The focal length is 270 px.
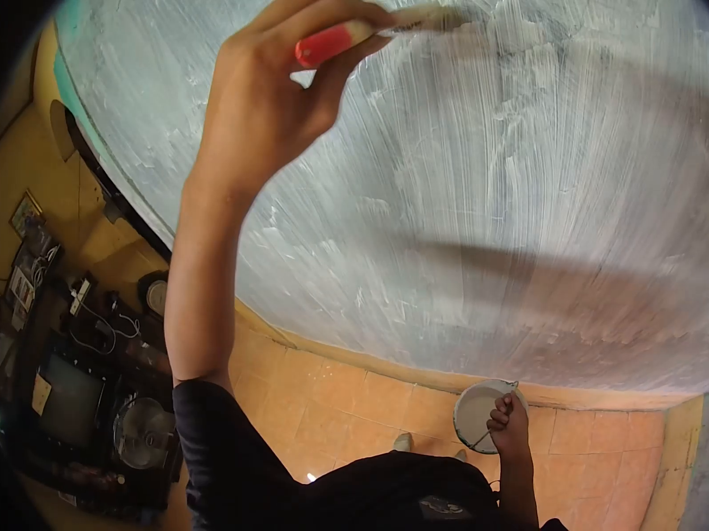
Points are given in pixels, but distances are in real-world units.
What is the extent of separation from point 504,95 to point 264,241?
611mm

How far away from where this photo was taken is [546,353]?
622 millimetres

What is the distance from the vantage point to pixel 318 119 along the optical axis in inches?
4.98

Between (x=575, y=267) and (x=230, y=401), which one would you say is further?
(x=575, y=267)

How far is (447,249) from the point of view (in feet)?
1.477

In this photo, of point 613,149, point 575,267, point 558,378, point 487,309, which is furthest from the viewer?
point 558,378

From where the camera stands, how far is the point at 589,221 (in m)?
0.273

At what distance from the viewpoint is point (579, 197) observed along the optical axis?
0.256 meters

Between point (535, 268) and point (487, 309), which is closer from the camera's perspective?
point (535, 268)

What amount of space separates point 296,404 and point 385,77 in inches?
68.23

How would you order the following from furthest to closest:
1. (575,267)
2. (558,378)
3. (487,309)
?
(558,378), (487,309), (575,267)

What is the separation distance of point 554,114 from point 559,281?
318mm

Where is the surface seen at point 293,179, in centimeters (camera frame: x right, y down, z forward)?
(-10.7, -14.8, 44.7)

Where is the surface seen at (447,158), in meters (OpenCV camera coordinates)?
(0.114, -0.135, 0.310)

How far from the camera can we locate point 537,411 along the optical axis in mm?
1192

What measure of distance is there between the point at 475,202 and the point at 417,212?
0.308 ft

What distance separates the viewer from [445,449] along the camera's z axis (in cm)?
111.3

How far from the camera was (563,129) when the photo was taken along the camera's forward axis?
204 millimetres

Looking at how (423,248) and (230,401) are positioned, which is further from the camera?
(423,248)

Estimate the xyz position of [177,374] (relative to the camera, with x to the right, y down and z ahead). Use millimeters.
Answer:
(-196, 114, 234)

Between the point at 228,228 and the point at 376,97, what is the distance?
231 mm

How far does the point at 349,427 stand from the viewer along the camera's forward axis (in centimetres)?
138.5

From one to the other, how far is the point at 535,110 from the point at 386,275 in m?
0.446
